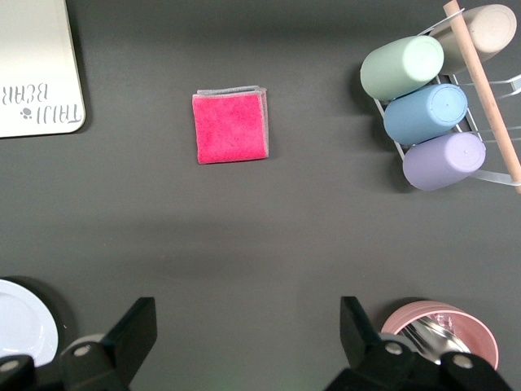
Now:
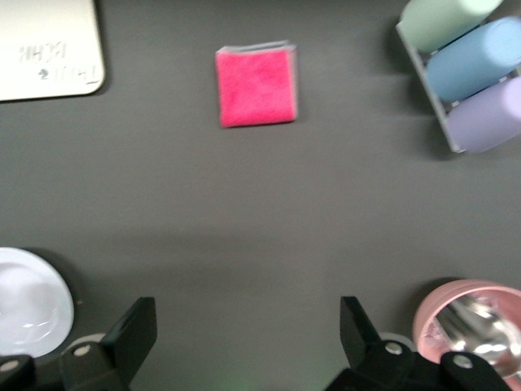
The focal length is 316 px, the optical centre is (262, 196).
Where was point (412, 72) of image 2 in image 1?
[373, 114]
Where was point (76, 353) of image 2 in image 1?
on the gripper
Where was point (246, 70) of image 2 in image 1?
[220, 112]
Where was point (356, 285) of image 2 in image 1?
[327, 304]
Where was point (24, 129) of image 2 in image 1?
[7, 165]
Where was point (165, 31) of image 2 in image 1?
[143, 74]
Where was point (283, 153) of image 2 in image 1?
[257, 187]
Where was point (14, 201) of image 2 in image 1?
out of view
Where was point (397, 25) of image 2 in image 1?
[359, 72]
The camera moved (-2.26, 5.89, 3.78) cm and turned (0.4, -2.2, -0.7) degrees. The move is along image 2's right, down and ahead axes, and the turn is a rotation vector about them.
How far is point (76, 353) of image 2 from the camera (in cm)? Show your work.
Match in image 1: it moves with the camera, so can't triangulate
Depth: about 10.3 cm
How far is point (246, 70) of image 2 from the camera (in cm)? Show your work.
Match in image 1: (220, 112)
Lens distortion: small
Corrected for the turn = (220, 112) rotated by (-0.4, 2.2, 0.7) degrees = (233, 114)
Disparity in y = 114 - 70 = 44 px
Pixels from centre = 114 - 196 = -82 px
Depth = (focal length * move down - pixels from centre * move ahead) / disparity = (316 * 5.89 - (-82) * 3.78) / 44 = (1861.24 - (-309.96)) / 44 = 2171.2 / 44 = 49.3 cm
